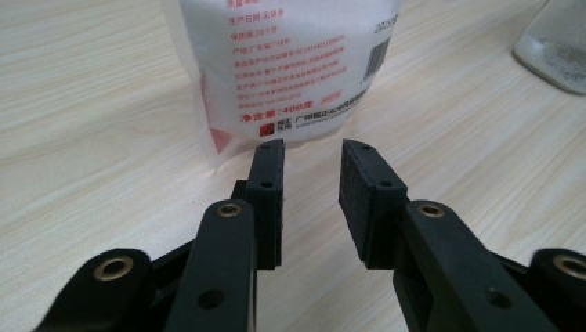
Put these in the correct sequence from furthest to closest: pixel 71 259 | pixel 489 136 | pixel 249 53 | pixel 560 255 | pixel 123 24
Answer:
pixel 123 24 > pixel 489 136 > pixel 71 259 > pixel 249 53 > pixel 560 255

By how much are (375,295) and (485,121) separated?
0.150m

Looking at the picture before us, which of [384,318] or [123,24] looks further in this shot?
[123,24]

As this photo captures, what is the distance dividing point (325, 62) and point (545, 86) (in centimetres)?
20.8

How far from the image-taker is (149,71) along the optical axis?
0.699ft

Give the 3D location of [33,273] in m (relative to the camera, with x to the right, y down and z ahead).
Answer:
(-0.116, 0.048, 0.133)

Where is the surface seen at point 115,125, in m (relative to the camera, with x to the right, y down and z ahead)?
(-0.109, -0.025, 0.184)

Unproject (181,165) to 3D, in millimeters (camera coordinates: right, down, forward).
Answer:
(-63, -1, 170)

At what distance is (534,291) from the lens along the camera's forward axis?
0.202 ft

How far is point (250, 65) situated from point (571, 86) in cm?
25.6

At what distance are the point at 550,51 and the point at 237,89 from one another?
0.833 feet

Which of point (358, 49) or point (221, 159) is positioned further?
point (221, 159)

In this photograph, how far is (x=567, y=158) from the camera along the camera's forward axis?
19.2 centimetres

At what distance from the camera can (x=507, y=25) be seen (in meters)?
0.282

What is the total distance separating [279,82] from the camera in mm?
132

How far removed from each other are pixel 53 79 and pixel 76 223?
0.118 m

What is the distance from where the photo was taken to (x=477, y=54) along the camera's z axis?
251mm

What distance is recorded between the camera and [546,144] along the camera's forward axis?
198 millimetres

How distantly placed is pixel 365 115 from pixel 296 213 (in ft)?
0.288

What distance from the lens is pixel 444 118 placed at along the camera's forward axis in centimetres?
20.6

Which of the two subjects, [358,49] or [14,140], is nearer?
[358,49]

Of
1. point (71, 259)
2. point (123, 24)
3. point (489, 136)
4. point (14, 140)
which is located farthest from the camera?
point (123, 24)

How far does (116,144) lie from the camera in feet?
0.576
